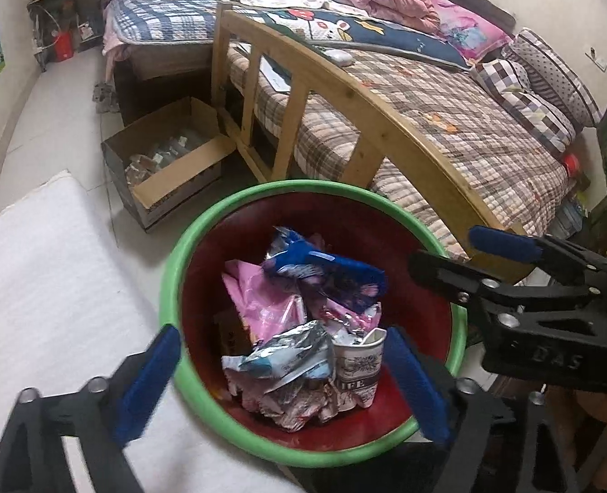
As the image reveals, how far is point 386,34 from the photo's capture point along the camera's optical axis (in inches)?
33.98

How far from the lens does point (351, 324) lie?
279 mm

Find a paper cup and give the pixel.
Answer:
(358,366)

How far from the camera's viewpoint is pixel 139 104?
0.592 meters

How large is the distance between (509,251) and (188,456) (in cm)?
26.9

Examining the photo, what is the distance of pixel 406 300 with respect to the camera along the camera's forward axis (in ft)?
0.944

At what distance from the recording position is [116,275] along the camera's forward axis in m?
0.201

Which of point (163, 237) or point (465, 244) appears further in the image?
point (163, 237)

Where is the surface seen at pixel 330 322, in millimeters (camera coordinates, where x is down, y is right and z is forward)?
(77, 28, 278)

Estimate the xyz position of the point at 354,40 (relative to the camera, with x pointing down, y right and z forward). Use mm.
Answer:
(-726, 196, 776)

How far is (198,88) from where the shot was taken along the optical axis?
680 mm

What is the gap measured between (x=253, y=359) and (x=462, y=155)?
1.893 ft

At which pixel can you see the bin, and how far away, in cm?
(174,262), 18.0 cm

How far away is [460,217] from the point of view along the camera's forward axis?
0.242 metres

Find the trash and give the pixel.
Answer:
(306, 312)

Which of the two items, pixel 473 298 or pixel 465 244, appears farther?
pixel 465 244

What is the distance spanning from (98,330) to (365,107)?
1.149ft

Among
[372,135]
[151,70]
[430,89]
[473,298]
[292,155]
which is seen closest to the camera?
[473,298]

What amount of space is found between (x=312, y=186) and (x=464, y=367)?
81.8 centimetres

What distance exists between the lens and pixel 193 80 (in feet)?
2.136
